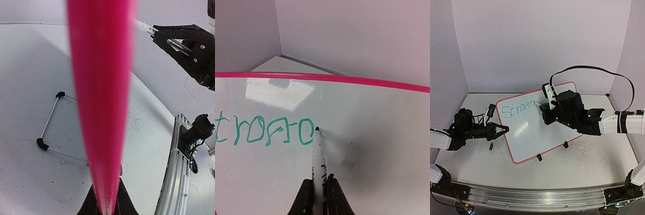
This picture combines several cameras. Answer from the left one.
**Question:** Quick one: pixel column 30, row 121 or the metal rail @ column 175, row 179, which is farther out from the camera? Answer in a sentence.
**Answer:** Ranking the metal rail @ column 175, row 179 and pixel column 30, row 121 by depth, the farther comes out as the metal rail @ column 175, row 179.

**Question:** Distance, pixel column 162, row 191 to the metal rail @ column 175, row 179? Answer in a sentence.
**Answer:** Taking depth into account, pixel column 162, row 191 and the metal rail @ column 175, row 179 are 7.4 cm apart.

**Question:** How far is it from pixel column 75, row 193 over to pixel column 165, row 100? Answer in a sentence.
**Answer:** The vector from pixel column 75, row 193 to pixel column 165, row 100 has a length of 64.9 cm.

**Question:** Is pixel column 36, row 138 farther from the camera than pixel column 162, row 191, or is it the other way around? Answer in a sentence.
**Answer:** When pixel column 36, row 138 and pixel column 162, row 191 are compared by camera distance, the farther is pixel column 162, row 191.

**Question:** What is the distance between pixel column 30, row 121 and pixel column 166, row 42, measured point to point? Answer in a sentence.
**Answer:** Pixel column 166, row 42 lies at a distance from pixel column 30, row 121 of about 26.6 cm.

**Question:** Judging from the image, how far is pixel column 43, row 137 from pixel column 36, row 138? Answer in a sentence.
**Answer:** The actual distance between pixel column 43, row 137 and pixel column 36, row 138 is close to 1.5 cm.

